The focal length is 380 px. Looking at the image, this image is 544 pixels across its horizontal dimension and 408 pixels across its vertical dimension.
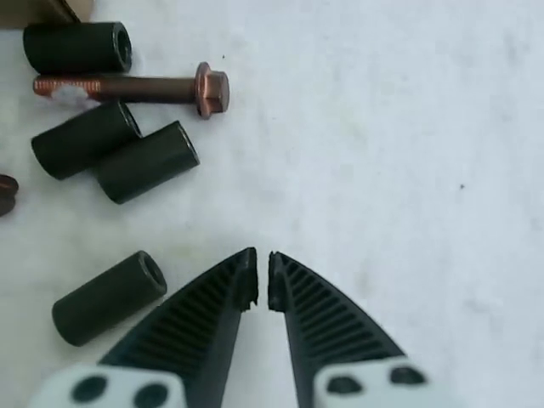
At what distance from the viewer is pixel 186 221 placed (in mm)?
149

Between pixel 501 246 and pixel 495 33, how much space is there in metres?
0.091

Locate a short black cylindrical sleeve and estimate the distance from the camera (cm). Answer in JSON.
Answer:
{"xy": [109, 297], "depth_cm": 13.1}

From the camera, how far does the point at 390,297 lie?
14.6 centimetres

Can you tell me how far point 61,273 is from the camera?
0.144m

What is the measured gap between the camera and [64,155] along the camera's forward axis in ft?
0.447

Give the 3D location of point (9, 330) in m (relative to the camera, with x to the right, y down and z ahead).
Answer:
(-0.099, 0.046, 0.140)

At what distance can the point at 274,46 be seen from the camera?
16.1cm

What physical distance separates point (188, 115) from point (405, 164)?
90 mm

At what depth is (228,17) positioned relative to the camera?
0.530 feet

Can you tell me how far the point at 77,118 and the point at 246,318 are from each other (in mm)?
95

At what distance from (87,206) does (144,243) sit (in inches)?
1.06

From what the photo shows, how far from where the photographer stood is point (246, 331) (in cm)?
14.3

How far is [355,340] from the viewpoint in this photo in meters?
0.088

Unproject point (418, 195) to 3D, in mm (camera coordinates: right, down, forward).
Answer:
(55, -3, 153)
